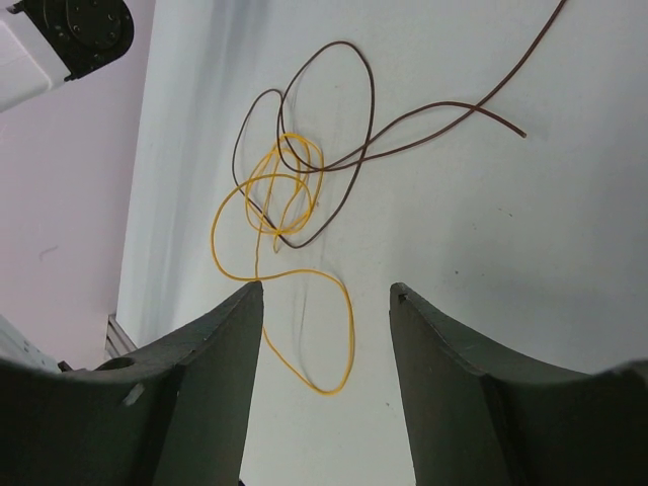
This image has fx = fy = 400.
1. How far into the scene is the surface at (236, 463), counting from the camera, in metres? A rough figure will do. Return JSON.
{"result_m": 0.10}
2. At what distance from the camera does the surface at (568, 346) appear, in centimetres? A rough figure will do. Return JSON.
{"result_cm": 16}
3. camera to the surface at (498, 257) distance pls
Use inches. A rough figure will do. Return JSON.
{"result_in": 7}
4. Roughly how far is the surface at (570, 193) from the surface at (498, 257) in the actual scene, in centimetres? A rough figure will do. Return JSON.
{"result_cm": 4}
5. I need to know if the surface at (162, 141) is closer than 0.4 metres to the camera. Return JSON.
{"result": false}
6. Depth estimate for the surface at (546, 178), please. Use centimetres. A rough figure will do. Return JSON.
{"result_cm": 17}
